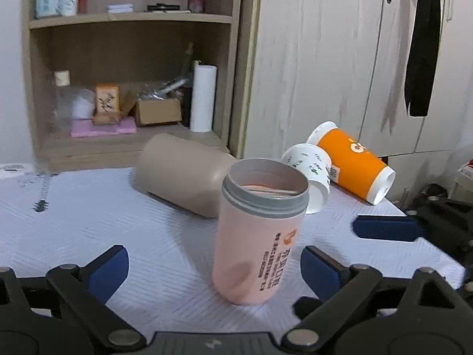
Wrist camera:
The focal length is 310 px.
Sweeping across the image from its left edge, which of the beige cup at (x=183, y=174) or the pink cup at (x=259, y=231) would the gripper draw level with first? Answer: the beige cup
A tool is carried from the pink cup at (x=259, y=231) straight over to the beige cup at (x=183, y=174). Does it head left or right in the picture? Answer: left
